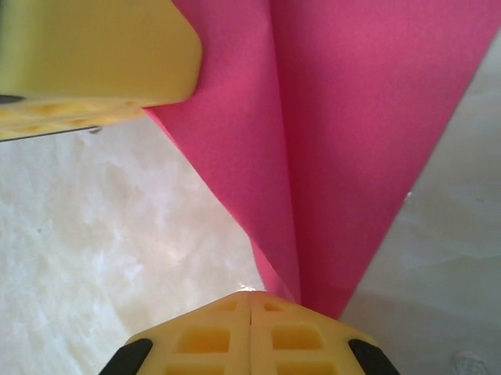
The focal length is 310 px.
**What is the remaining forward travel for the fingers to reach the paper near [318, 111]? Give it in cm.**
2.3 centimeters.

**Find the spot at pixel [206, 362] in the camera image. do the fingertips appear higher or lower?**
Higher.

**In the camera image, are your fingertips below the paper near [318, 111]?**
Yes.

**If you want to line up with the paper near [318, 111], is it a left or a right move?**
Right.

